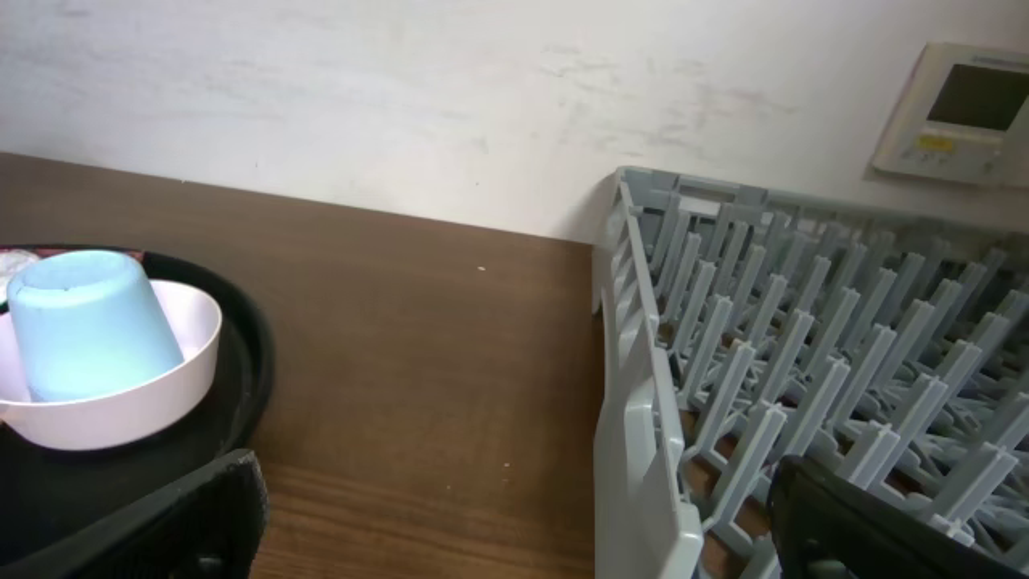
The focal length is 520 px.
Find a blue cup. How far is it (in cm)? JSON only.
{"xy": [98, 346], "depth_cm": 25.9}
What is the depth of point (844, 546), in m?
0.074
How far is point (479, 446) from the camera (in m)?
0.328
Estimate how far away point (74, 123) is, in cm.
60.9
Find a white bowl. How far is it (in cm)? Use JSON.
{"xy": [105, 420], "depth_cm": 26.2}
